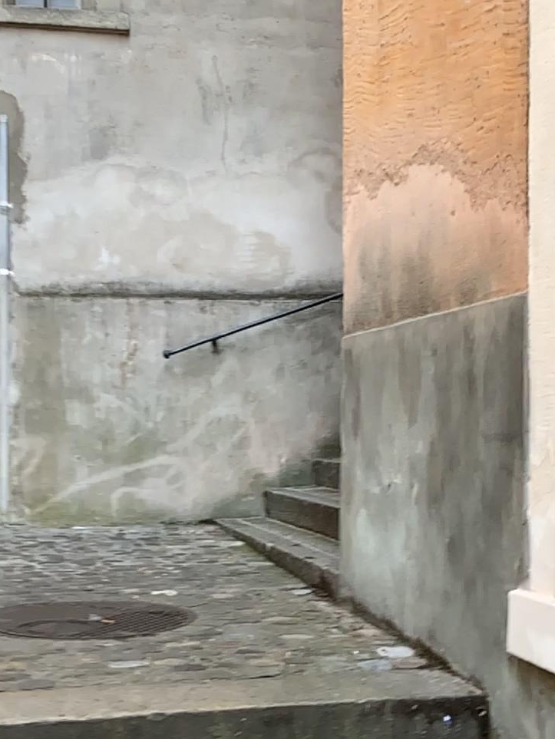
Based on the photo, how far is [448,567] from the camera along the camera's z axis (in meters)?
3.31

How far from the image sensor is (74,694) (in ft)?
9.99

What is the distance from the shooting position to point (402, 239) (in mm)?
3742

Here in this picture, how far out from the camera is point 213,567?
487cm

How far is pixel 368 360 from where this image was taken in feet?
13.3

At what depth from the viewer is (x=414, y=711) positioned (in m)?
3.11

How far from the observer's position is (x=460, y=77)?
332 cm

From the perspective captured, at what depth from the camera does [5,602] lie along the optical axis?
416 centimetres

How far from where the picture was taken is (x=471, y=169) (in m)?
3.21
